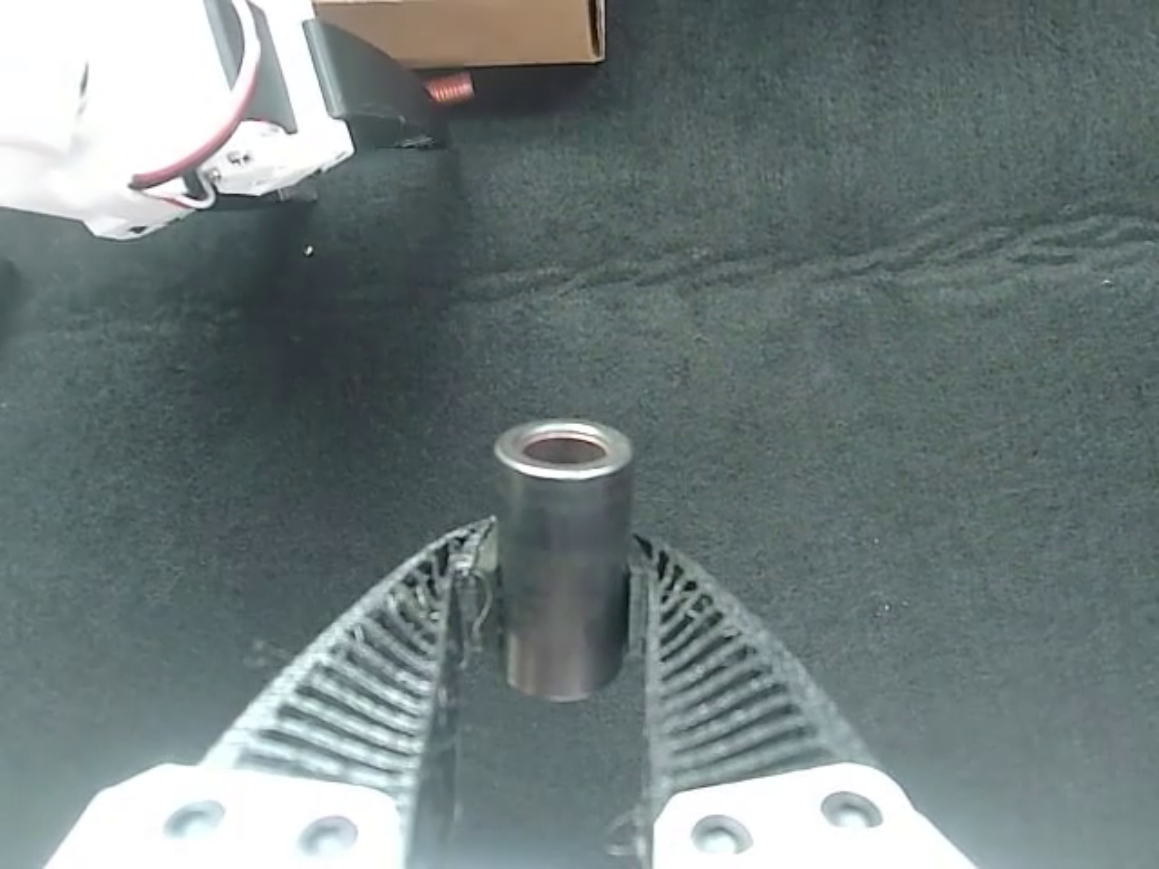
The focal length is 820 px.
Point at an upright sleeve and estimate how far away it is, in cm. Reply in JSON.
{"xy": [564, 491], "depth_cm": 10.6}
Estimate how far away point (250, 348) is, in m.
0.280
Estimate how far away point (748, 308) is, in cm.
26.5
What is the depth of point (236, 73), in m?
0.168
